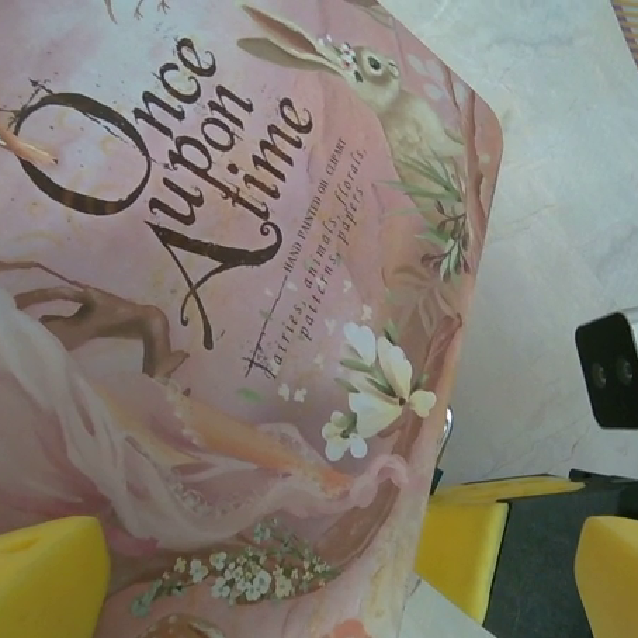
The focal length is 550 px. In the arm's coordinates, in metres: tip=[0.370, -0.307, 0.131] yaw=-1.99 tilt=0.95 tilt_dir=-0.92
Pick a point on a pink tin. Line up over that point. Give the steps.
Pink tin: pixel (176, 281)
Going straight down, the gripper lands at: (255, 545)
Gap right in the image ≈ -0.023 m
Gap up in the image ≈ 0.056 m
Image right, in the arm's axes = (cos(yaw), sin(yaw)) = (cos(-1.99), sin(-1.99)) = (-0.407, -0.913)
Image up, in the arm's axes = (-sin(yaw), cos(yaw)) = (0.913, -0.407)
Move = gap right × image right + gap up × image up = -0.023 × (-0.407, -0.913) + 0.056 × (0.913, -0.407) = (0.060, -0.002) m
New position = tip + move = (0.370, -0.307) + (0.060, -0.002) = (0.430, -0.309) m
Distance to move = √(0.060² + (-0.002)²) = 0.060 m
Lined up already (within 0.02 m)? 0.060 ≥ 0.02, so no
